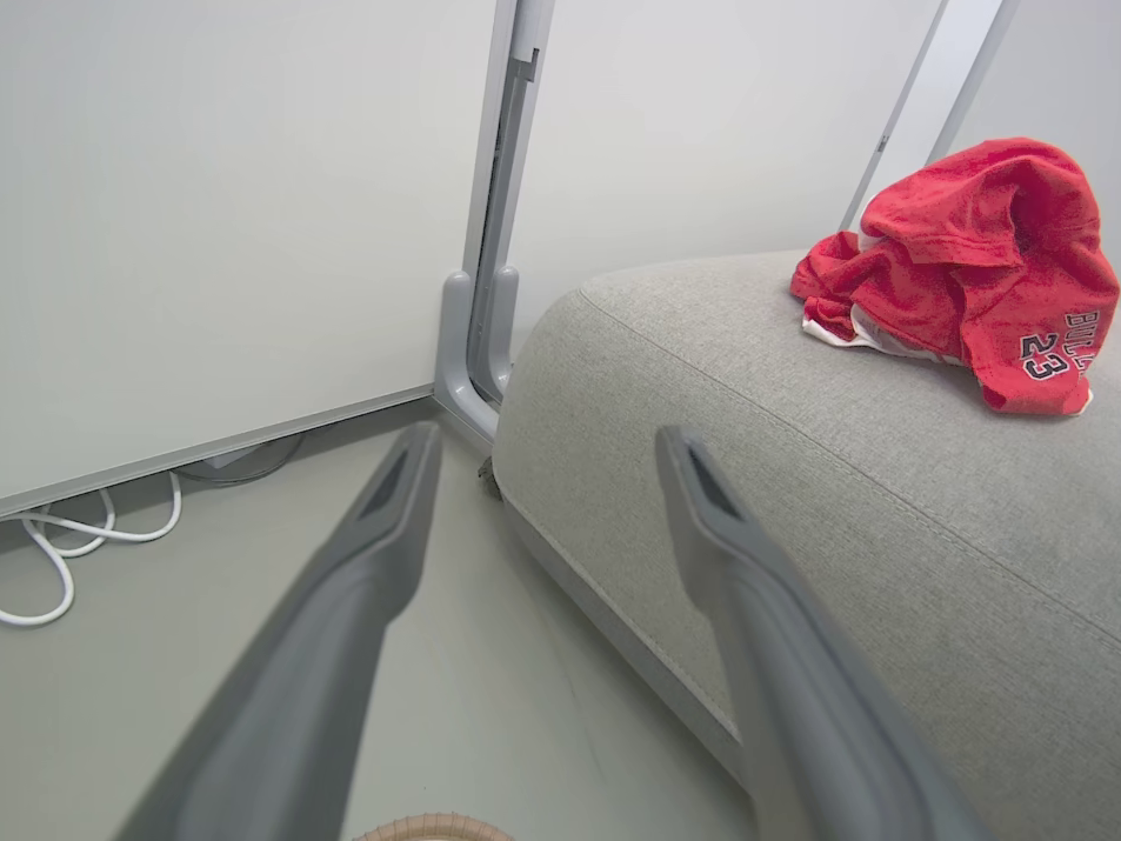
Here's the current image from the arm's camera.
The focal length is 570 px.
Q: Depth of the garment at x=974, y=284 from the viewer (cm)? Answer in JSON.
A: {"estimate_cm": 38}
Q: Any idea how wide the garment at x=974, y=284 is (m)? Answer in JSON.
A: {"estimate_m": 0.18}
